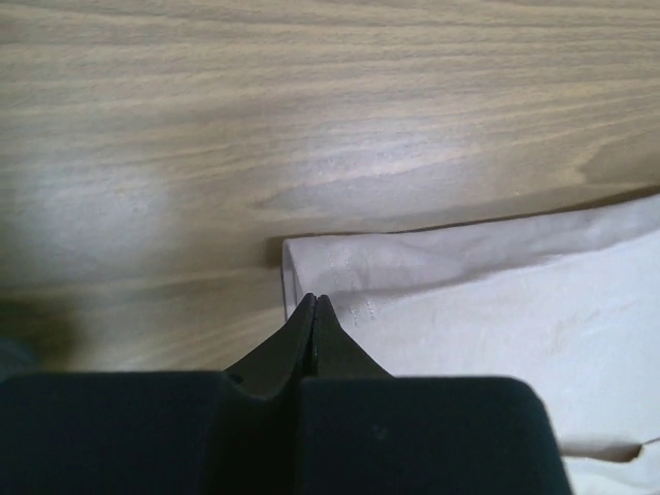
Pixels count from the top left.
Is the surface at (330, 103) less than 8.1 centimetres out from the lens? nope
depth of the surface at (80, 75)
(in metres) 0.150
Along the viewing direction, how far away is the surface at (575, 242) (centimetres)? 24.2
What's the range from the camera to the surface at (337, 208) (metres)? 0.192
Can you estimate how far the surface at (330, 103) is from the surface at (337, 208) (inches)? 1.9
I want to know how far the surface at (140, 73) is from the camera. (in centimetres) 15.6
